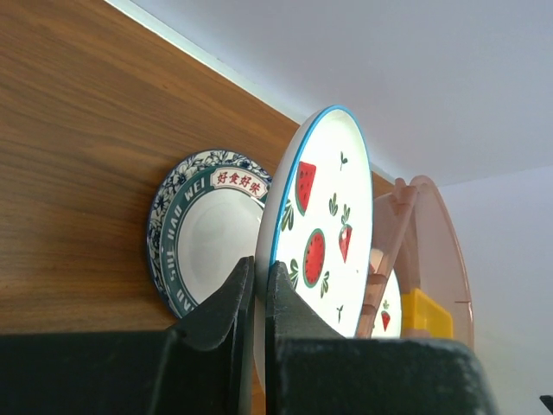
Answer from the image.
How far is point (509, 370) to point (52, 290)?
Options: 91.2 cm | 46.1 cm
91.2 cm
Would you say point (278, 309) is behind point (530, 111), depth-wise, from the camera's view?
Options: Yes | No
No
Depth reading at point (269, 118)?
Options: 91.5 cm | 50.8 cm
50.8 cm
What's the camera depth reading for point (509, 370)?
Options: 76.1 cm | 163.9 cm
76.1 cm
Less than 10 cm between the lens and point (155, 313)?
Options: No | Yes
No
How far would I have to move to get from point (530, 111) to point (279, 117) in a straight line?
Options: 44.2 cm | 86.0 cm
44.2 cm
I'd like to know which is nearer the camera: point (279, 117) or point (52, 290).
Options: point (52, 290) | point (279, 117)
point (52, 290)
